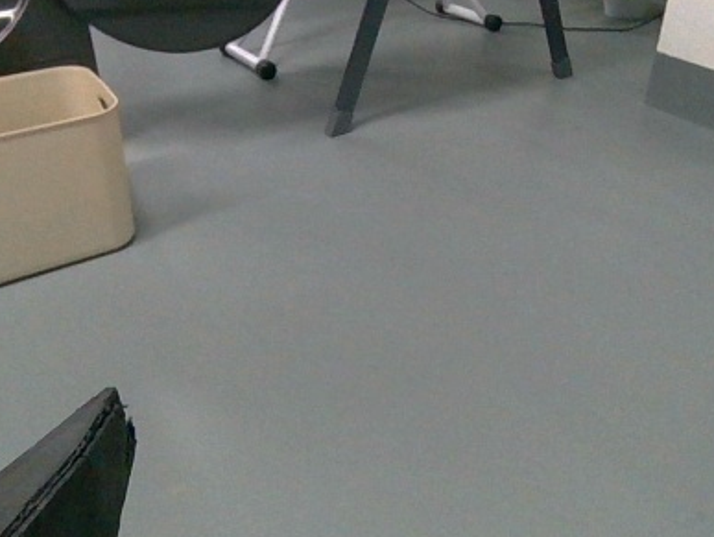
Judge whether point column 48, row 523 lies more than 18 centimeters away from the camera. no
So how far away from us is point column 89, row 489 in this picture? ~8.7 centimeters
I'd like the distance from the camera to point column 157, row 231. ~123.4 centimeters
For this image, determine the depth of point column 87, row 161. ~106.2 centimeters
